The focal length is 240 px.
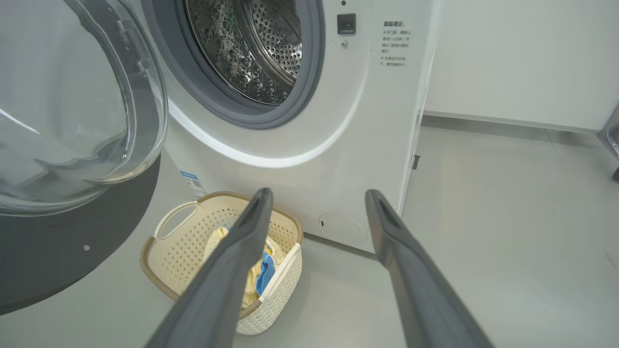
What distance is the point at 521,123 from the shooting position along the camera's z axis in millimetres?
813

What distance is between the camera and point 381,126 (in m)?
0.335

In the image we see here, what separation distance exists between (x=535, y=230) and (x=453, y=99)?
511 millimetres

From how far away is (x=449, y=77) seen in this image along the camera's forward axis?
0.809m

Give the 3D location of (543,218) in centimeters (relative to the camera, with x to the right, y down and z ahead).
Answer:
(61.0, 7.1, 59.9)

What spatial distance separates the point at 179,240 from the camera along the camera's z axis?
20.71 inches

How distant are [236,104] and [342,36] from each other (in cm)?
25.9

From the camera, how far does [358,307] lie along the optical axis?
0.486 meters

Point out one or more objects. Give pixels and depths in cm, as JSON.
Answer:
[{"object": "basket", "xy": [164, 270], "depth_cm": 47.7}]

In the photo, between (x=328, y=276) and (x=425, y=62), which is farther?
(x=328, y=276)

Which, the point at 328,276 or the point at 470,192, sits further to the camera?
the point at 470,192

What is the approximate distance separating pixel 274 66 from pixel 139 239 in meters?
0.621

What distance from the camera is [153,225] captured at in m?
0.717

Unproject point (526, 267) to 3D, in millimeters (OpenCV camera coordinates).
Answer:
(481, 168, 509)

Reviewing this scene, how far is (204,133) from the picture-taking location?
20.78 inches

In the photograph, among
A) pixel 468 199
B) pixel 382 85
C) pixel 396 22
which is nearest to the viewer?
pixel 396 22

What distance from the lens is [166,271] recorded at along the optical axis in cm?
48.4

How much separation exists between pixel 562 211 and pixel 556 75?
422 millimetres
